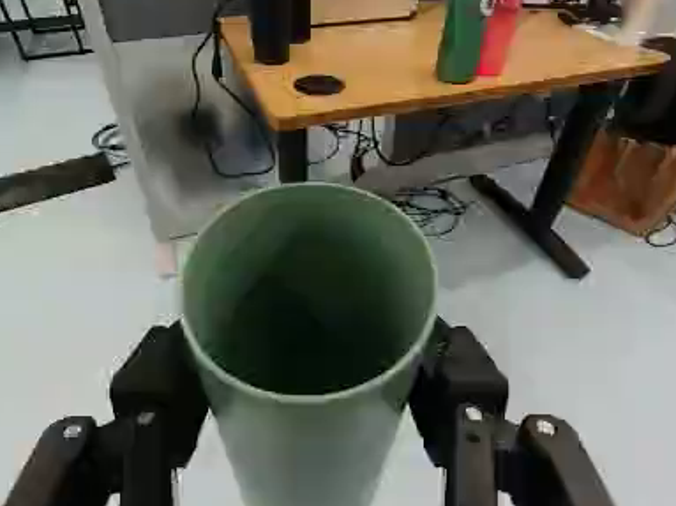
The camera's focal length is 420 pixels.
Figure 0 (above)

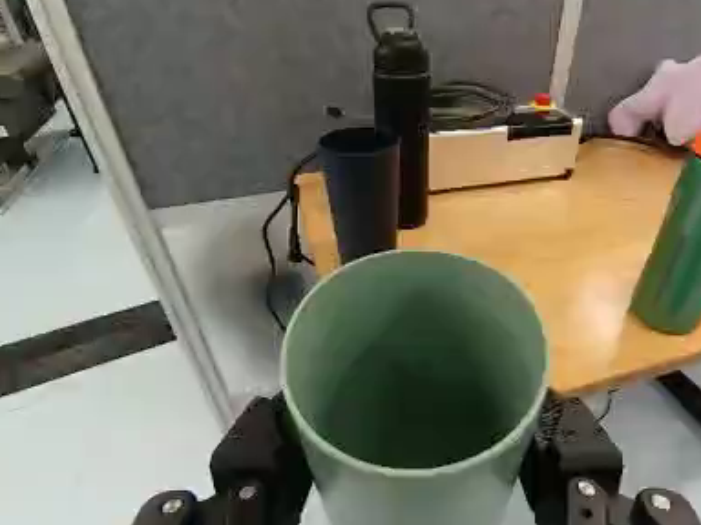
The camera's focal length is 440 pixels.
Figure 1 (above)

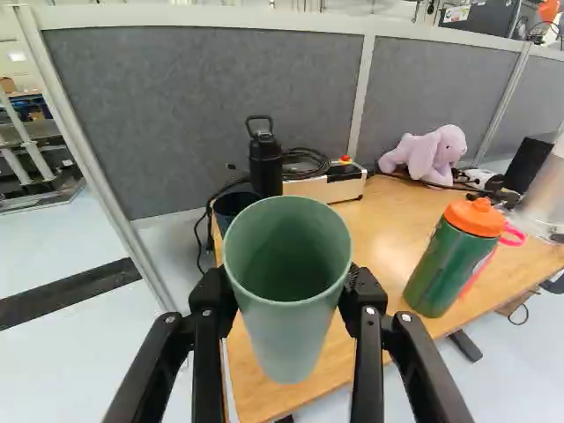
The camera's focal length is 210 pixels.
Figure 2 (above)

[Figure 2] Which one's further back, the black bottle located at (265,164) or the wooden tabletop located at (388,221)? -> The wooden tabletop
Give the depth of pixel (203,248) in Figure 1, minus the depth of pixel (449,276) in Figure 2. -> 632mm
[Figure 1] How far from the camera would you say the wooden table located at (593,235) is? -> 602mm
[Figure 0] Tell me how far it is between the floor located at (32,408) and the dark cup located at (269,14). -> 1047mm
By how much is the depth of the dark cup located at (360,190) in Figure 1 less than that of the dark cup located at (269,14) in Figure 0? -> 265mm
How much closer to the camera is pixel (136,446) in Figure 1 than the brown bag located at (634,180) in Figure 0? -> 296mm
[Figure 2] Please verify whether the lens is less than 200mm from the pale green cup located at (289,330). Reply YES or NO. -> YES
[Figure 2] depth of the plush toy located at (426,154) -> 711mm
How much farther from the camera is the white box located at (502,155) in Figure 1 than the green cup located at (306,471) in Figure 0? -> 600mm
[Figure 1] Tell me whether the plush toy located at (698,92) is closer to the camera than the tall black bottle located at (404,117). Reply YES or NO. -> NO
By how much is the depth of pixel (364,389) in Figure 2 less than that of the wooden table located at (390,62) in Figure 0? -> 754mm
